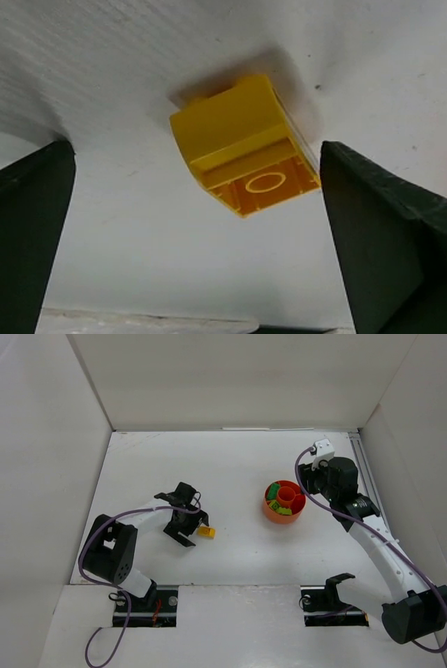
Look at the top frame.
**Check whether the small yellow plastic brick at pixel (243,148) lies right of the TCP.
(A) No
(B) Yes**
B

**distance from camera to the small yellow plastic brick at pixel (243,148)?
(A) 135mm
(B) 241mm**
A

